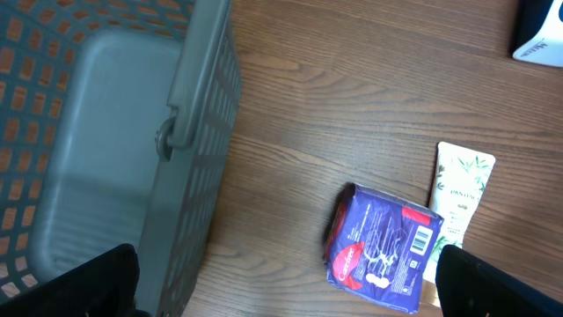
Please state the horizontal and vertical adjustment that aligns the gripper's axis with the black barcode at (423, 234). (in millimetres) Right: 173 mm, then down: 164 mm.
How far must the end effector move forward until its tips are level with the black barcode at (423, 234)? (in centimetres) 20.3 cm.
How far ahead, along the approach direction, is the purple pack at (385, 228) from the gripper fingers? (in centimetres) 20.6 cm.
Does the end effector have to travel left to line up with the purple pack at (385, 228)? No.
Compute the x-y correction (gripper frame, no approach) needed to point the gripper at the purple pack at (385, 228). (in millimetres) Right: 126 mm, then down: 157 mm.
